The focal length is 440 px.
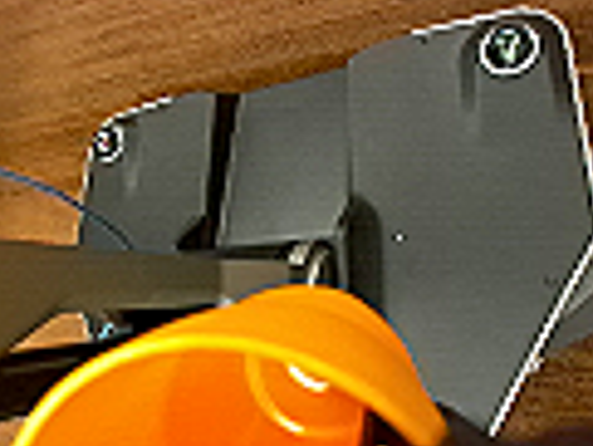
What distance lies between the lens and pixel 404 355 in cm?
12.9

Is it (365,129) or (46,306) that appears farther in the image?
(365,129)

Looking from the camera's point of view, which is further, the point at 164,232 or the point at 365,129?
the point at 164,232

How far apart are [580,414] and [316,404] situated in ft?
2.001

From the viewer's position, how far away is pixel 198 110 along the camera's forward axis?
2.046 ft

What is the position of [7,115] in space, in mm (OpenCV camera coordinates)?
(-778, -293, 1273)

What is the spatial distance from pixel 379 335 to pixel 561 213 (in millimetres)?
334

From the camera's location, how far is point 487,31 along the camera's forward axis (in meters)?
0.429

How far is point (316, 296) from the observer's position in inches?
5.65

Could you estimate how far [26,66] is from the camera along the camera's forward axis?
4.158 ft

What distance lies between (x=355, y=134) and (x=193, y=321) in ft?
1.332

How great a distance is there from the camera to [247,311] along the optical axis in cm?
12.0

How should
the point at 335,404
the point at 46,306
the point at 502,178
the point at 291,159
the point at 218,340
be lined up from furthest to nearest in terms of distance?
the point at 291,159
the point at 502,178
the point at 46,306
the point at 335,404
the point at 218,340

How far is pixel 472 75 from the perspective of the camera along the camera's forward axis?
0.437 metres

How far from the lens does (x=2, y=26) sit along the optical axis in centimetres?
135.0

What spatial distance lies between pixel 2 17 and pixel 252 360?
1598 mm

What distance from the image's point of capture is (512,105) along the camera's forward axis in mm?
417

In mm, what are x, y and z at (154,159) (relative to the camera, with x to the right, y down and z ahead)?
(-195, -89, 634)

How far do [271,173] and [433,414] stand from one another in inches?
19.72

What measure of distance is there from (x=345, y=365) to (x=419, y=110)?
413 mm

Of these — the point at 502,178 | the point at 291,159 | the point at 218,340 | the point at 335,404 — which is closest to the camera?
the point at 218,340

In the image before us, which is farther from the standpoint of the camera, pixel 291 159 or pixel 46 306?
pixel 291 159

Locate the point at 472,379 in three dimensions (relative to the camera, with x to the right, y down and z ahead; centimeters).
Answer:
(15.4, 13.7, 37.5)
